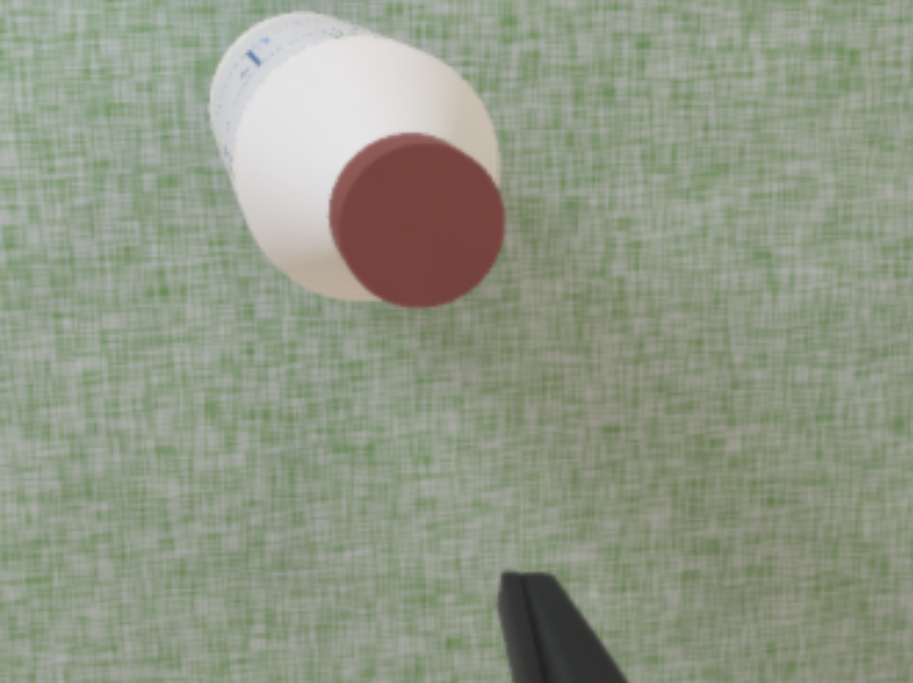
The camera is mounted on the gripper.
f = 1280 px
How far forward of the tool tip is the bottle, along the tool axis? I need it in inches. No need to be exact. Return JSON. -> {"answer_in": 4}
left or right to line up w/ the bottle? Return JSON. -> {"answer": "right"}
